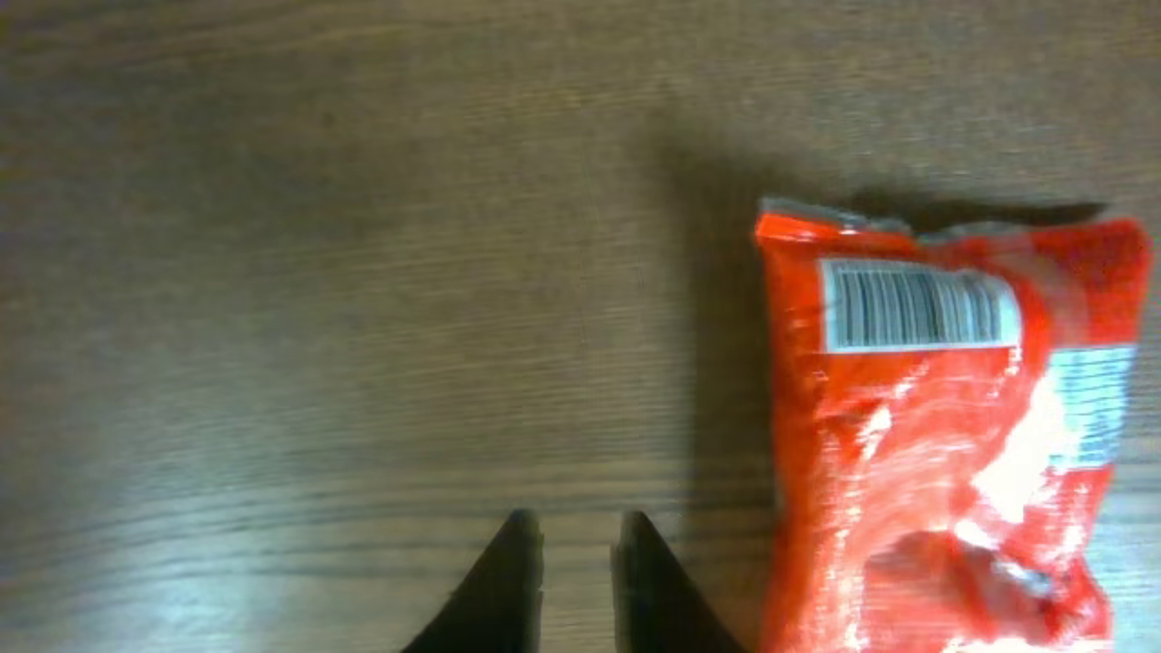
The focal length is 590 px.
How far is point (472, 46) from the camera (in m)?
0.158
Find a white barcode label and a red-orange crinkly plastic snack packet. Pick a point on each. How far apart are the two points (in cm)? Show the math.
White barcode label: pixel (904, 307), depth ~ 12.2 cm
Red-orange crinkly plastic snack packet: pixel (953, 334), depth ~ 12.2 cm
Gap across the image ~ 1.2 cm
Depth gap = 12.2 - 12.2 = 0.0 cm
Straight-line distance = sqrt(gap across the image**2 + depth gap**2) = sqrt(1.2**2 + 0.0**2) = 1.2 cm
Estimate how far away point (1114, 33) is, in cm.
15.3
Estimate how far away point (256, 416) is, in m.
0.181
